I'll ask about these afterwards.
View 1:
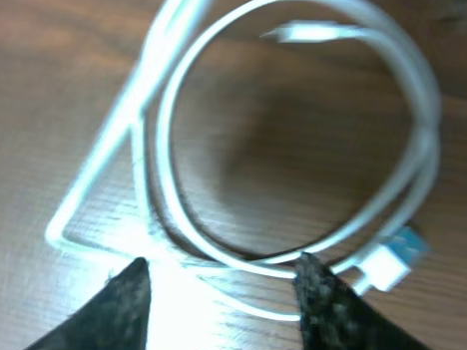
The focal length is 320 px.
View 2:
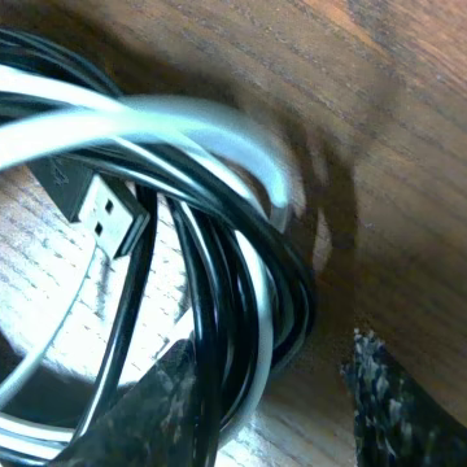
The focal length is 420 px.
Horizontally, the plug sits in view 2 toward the left.
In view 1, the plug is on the right.
